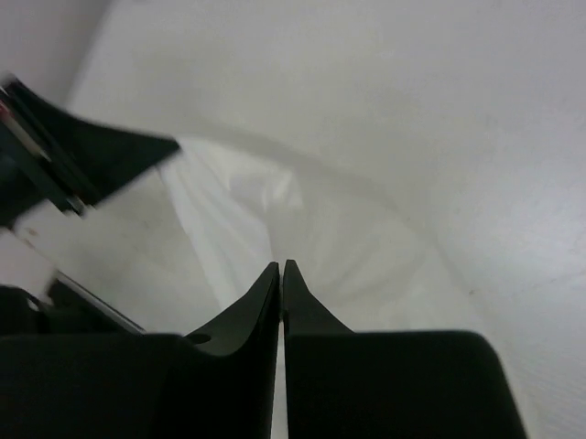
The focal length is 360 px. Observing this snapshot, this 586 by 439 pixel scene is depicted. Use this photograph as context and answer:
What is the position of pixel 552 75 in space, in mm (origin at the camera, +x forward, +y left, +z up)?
(272, -197, 113)

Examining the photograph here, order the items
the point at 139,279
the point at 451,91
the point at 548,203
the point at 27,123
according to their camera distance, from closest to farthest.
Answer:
the point at 27,123 → the point at 548,203 → the point at 451,91 → the point at 139,279

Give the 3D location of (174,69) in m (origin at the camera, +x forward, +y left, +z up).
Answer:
(0.433, 0.146, 0.185)

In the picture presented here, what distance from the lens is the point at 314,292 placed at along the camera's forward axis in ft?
1.058

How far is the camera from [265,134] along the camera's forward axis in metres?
0.367

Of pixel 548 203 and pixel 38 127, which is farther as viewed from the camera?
pixel 548 203

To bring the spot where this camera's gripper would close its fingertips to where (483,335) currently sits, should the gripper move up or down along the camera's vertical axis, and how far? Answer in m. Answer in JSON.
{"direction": "down", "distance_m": 0.065}

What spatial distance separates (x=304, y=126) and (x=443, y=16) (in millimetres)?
154

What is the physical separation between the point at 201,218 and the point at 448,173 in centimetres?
24.5

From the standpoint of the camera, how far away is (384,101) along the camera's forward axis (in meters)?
0.322

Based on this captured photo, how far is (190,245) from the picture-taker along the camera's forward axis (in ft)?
1.263

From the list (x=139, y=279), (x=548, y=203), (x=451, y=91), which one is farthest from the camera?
(x=139, y=279)

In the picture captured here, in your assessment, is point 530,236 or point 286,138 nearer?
point 530,236

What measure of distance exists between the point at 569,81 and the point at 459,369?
0.326m

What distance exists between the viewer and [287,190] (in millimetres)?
348

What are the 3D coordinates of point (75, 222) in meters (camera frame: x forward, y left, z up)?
(0.466, 0.286, 0.000)

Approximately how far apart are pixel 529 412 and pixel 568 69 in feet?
0.831

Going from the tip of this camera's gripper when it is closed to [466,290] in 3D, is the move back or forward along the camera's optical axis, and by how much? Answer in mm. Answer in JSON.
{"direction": "forward", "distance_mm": 126}

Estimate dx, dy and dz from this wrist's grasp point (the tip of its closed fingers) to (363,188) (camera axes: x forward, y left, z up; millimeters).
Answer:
(169, -66, 49)

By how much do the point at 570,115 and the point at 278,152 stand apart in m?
0.240

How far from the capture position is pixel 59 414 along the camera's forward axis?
0.029 meters

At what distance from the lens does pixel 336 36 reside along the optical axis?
0.351 meters

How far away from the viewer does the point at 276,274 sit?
0.422 ft

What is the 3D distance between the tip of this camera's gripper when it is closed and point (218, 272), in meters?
0.231

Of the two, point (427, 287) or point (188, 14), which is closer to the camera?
point (427, 287)

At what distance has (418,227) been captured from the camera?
11.63 inches

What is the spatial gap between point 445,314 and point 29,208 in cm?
31.8
